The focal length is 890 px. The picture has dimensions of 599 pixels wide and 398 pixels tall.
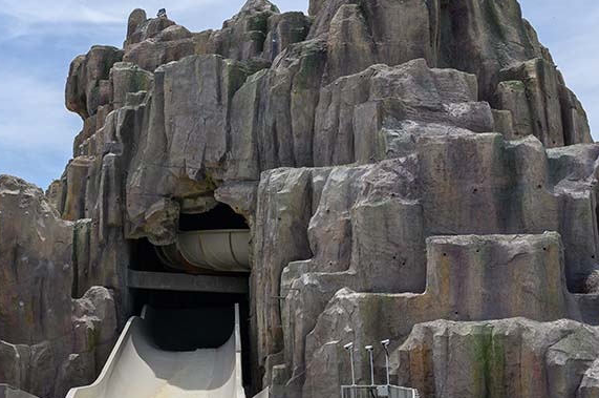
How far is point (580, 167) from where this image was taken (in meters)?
22.6

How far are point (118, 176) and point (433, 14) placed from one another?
40.8ft

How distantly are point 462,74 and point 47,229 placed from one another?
13.9m

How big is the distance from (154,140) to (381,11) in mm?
9142

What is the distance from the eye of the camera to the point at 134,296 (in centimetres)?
3343

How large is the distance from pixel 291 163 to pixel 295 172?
335 centimetres

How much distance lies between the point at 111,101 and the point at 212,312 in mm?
10555

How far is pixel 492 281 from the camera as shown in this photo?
19259 millimetres

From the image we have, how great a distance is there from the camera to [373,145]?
79.7 feet

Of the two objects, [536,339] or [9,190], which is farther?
[9,190]

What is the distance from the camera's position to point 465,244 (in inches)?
768

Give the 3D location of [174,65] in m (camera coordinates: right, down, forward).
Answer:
(-4.49, -4.80, 31.74)

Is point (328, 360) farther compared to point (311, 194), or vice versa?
point (311, 194)

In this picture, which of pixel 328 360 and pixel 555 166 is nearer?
pixel 328 360

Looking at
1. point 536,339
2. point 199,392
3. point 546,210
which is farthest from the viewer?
point 199,392

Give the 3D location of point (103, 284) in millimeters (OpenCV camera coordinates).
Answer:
(-6785, 2942, 30441)

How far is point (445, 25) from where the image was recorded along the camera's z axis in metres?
32.9

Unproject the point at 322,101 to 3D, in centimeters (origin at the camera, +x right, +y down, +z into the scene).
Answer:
(70, -303, 2771)

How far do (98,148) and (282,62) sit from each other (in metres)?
9.51

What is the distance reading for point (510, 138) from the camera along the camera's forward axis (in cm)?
2610

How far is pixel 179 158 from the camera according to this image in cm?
3085

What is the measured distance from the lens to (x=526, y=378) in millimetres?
17181

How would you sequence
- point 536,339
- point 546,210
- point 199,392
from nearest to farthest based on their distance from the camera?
1. point 536,339
2. point 546,210
3. point 199,392
